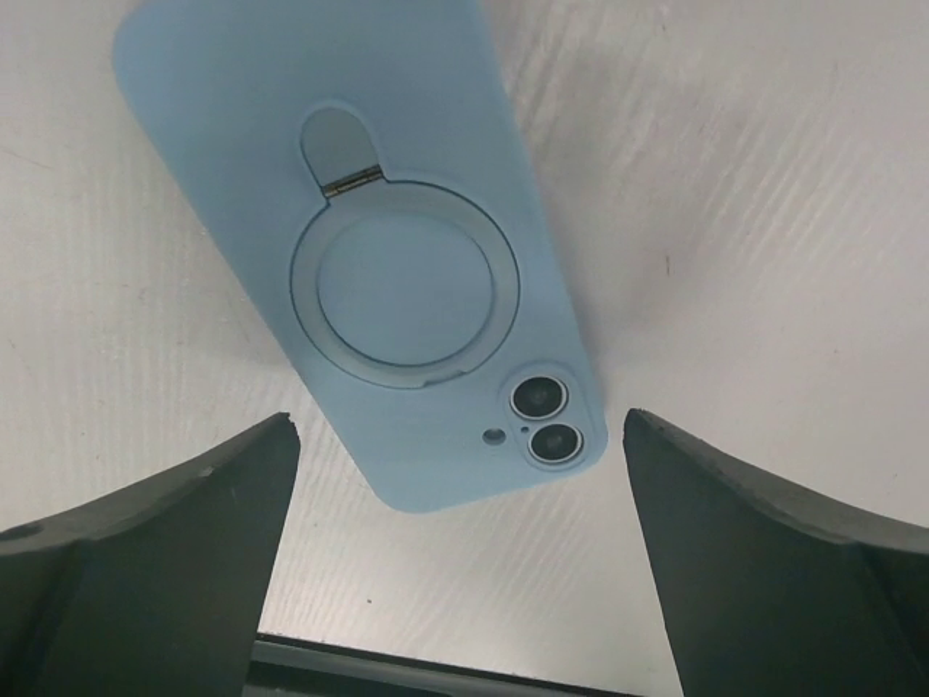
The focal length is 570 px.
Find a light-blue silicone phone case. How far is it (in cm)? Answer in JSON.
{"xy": [337, 137], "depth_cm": 12.2}
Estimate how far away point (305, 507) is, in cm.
19.3
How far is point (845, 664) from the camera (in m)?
0.066
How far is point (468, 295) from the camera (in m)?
0.141
